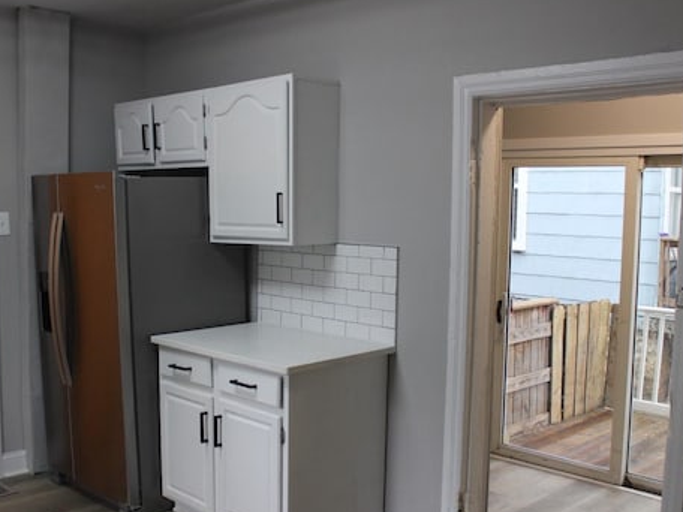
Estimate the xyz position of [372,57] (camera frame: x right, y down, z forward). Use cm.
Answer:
(13, -85, 348)

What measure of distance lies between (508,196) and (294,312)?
1.52 m

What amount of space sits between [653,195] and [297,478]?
254 centimetres

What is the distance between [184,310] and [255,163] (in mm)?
811

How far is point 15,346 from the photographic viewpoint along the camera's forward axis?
421cm

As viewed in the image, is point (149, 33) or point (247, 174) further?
point (149, 33)

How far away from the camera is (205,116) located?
377cm

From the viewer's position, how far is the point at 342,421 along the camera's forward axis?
3282mm

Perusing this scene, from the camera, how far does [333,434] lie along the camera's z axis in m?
3.25

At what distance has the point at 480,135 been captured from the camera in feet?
10.5

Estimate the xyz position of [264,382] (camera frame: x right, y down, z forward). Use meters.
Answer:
(-0.30, 0.50, 3.14)

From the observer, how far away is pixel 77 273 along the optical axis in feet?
12.4

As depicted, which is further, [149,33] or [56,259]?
[149,33]

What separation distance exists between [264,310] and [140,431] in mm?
849

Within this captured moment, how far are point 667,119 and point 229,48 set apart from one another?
2.23 meters

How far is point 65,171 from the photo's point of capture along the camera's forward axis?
430cm

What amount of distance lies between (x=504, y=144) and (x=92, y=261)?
7.62ft

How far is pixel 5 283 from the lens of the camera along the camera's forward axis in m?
4.15

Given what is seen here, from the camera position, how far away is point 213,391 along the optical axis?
11.1ft

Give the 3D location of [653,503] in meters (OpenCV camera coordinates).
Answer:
(1.56, 1.24, 4.01)

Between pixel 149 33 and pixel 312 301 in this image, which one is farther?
pixel 149 33
